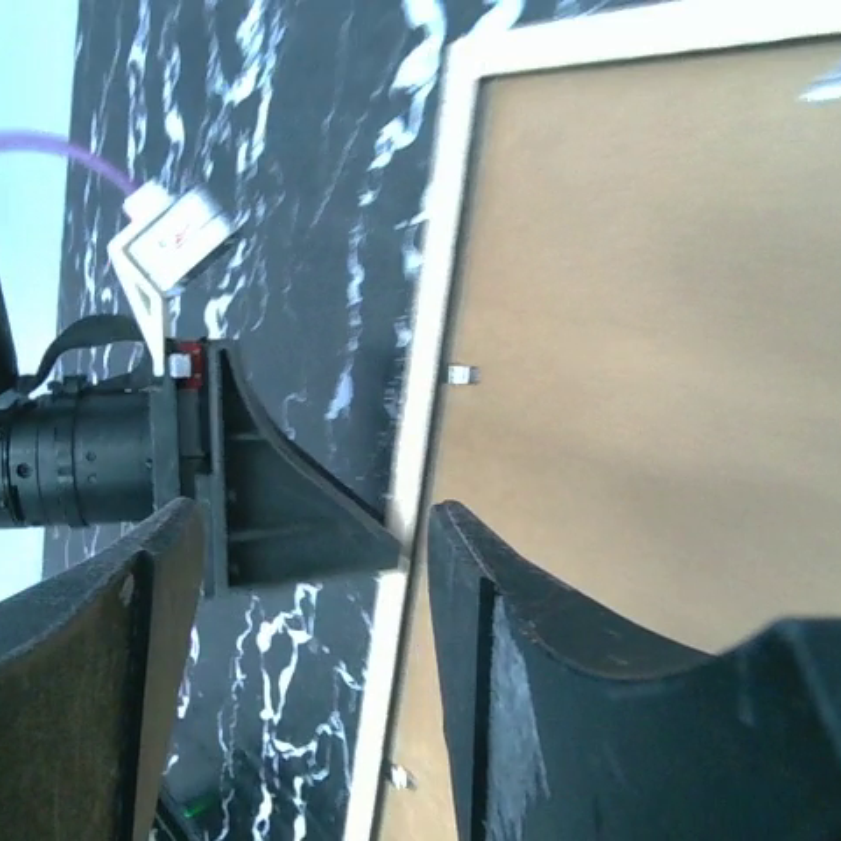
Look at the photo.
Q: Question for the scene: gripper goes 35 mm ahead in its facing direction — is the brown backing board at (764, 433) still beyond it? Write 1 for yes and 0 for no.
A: 1
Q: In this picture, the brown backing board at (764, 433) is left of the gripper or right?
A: right
